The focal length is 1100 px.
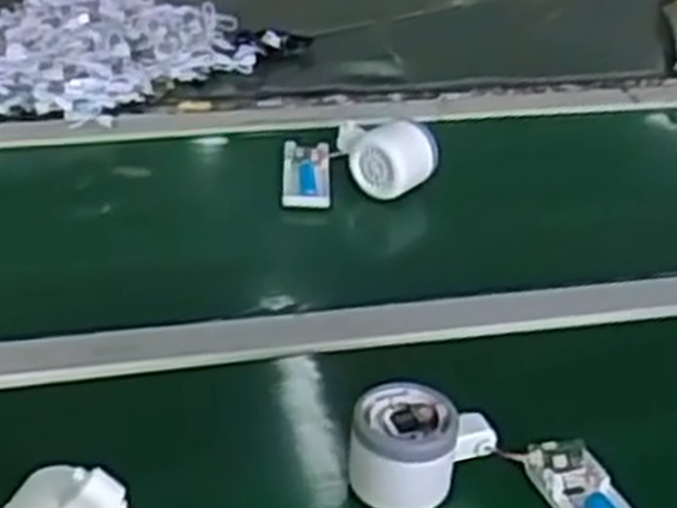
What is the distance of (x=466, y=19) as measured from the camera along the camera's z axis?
131.9 centimetres

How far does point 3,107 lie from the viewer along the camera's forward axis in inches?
39.25

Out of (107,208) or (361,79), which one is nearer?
(107,208)

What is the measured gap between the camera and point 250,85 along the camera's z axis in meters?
1.16

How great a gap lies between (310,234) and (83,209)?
0.19 m

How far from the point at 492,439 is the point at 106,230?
0.40m

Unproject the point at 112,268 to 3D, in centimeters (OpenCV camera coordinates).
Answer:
(-18.3, 1.2, 88.2)

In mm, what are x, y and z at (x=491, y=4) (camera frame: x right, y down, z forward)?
(183, -298, 1332)

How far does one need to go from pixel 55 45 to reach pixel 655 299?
59.3cm

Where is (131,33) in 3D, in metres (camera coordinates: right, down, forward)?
(-0.208, -0.223, 1.104)

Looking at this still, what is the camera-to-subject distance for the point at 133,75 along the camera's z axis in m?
1.06

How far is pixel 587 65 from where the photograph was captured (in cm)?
121.2

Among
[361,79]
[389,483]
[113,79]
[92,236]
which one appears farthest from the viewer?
[361,79]

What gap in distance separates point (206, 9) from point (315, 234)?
1.337ft

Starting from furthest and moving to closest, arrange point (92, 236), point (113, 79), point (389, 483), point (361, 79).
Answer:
point (361, 79) > point (113, 79) > point (92, 236) > point (389, 483)

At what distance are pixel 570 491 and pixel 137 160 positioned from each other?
1.701ft

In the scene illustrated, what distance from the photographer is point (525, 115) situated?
43.62 inches

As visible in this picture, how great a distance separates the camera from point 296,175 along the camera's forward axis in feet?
3.06

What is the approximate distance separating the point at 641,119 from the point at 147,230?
54.1 cm

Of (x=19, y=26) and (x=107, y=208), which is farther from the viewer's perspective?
(x=19, y=26)

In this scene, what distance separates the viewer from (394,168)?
899mm

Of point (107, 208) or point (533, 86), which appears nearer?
point (107, 208)

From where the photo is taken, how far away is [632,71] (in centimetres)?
119.9
